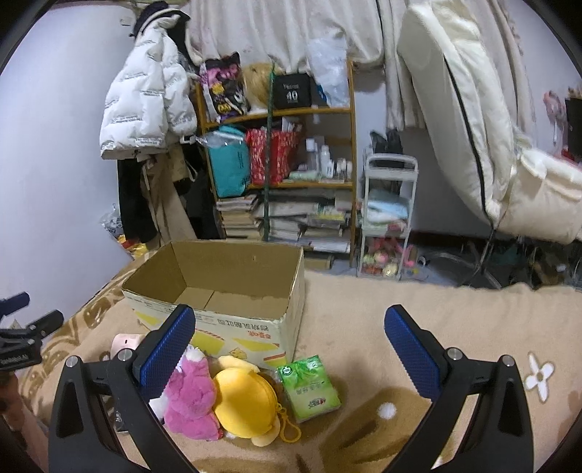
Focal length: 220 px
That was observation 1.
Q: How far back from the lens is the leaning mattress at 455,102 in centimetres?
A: Looks like 38.5 centimetres.
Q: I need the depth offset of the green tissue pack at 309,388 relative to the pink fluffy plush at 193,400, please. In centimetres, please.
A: 5.1 centimetres farther.
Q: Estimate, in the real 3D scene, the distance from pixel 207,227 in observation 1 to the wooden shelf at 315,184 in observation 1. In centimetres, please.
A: Approximately 66.4 centimetres.
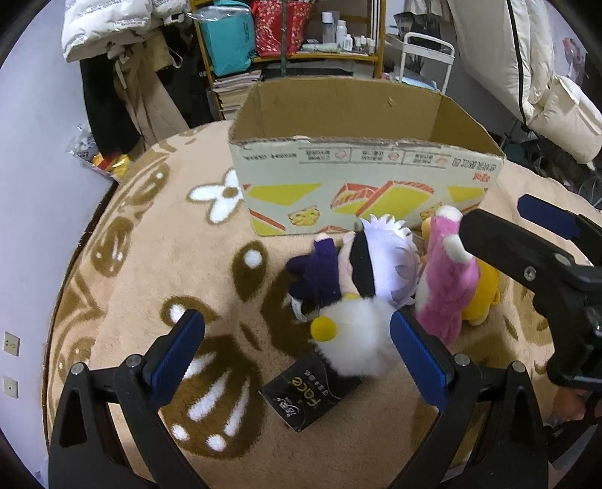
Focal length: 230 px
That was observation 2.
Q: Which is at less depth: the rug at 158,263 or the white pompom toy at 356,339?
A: The closer one is the white pompom toy.
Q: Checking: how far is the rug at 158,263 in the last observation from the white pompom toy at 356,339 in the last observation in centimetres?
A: The distance is about 21.4 centimetres.
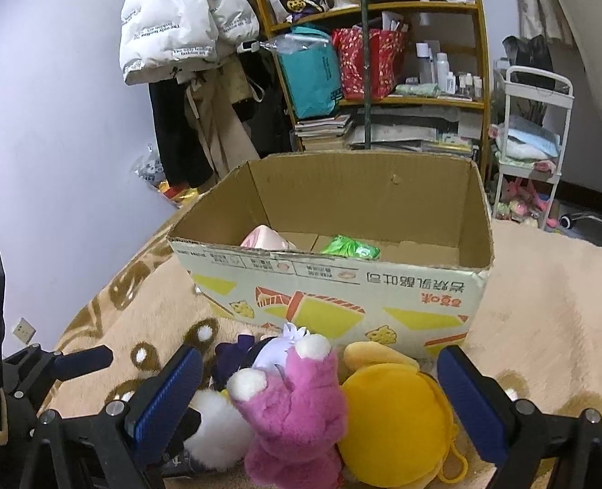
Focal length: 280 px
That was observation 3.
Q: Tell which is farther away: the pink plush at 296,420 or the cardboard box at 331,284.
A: I'd go with the cardboard box.
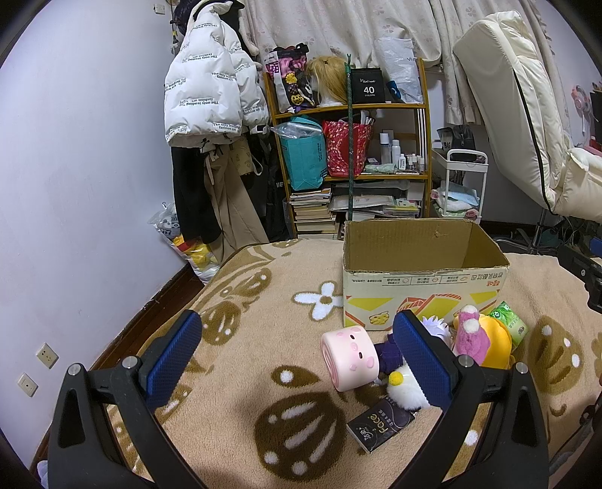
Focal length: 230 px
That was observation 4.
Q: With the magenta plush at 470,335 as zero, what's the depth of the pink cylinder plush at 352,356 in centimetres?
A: 6.8 centimetres more distance.
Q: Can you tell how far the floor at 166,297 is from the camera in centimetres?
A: Roughly 109.2 centimetres from the viewpoint.
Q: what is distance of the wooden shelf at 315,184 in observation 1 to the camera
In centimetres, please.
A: About 94.1 centimetres.
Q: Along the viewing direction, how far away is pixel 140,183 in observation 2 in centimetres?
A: 32.6 centimetres from the camera.
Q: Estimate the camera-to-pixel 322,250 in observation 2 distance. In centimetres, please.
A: It's 19.2 centimetres away.
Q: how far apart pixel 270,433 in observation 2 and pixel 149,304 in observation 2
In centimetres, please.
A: About 17.0 centimetres apart.
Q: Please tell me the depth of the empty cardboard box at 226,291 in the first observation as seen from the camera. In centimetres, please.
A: 40.0 centimetres.
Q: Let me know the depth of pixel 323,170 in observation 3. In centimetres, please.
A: Depth: 28.6 centimetres.
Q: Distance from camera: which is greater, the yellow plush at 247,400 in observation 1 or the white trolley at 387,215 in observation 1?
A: Looks like the white trolley.
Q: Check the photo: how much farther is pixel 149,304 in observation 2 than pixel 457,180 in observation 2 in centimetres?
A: My estimate is 3.6 centimetres.
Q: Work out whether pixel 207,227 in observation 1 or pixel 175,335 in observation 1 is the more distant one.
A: Pixel 207,227 in observation 1 is further.
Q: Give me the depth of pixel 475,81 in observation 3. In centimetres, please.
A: Pixel 475,81 in observation 3 sits about 66.1 centimetres away.
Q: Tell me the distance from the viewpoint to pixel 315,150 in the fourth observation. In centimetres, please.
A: Looks like 93.1 centimetres.
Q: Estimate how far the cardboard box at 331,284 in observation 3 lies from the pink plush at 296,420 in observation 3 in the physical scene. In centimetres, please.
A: Estimated: 8.6 centimetres.
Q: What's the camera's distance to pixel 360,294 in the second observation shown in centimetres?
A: Approximately 16.4 centimetres.
